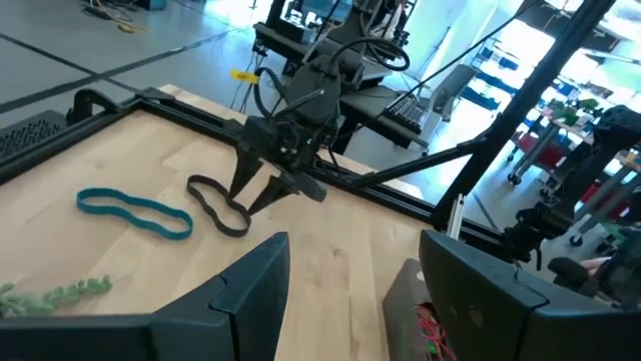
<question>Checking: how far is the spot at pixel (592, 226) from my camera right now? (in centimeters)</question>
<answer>356.9 cm</answer>
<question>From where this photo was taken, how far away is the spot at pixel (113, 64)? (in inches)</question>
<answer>108.1 in</answer>
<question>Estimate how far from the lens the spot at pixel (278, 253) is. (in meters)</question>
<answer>0.088 m</answer>
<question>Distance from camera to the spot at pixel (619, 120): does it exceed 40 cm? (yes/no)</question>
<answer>Yes</answer>
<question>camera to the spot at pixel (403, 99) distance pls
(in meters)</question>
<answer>1.394 m</answer>
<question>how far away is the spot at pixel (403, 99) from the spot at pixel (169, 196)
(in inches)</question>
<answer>44.3 in</answer>
